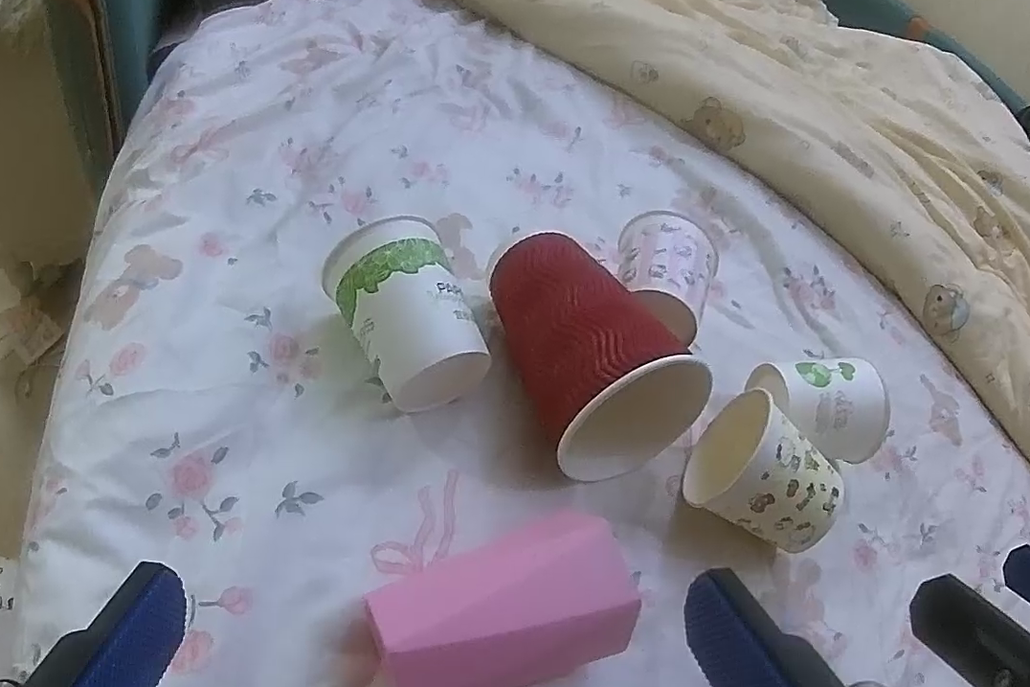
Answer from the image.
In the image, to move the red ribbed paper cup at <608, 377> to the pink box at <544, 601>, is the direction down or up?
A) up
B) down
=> B
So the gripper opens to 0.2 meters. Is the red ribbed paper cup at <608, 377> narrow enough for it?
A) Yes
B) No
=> A
